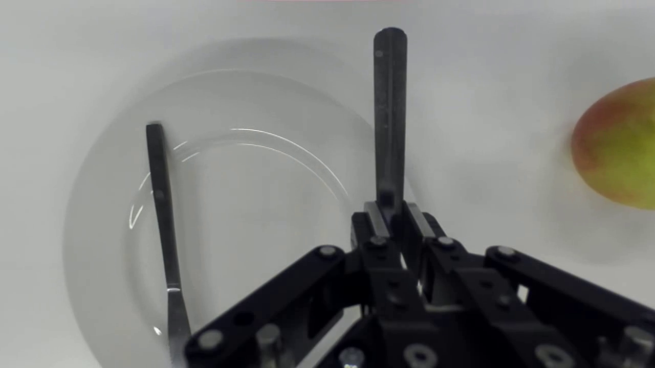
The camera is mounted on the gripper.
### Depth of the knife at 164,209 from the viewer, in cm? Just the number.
23.9

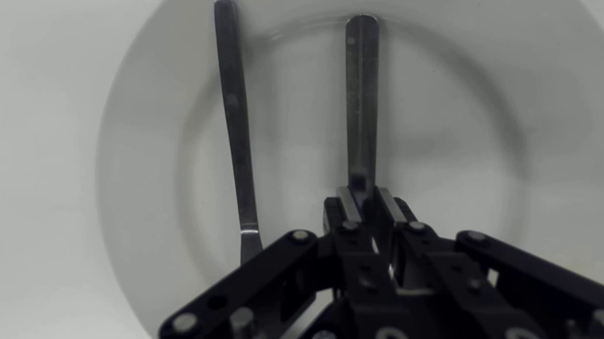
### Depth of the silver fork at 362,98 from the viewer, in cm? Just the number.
16.7

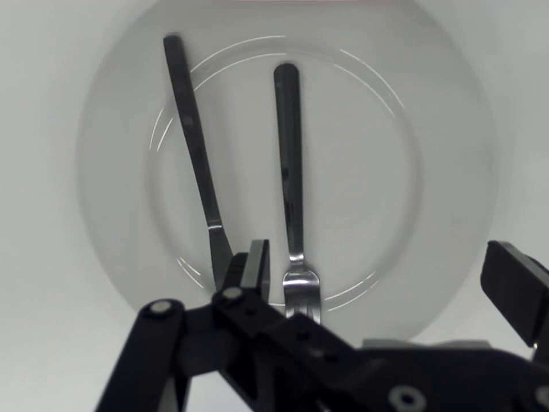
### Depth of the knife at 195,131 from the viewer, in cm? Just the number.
23.7

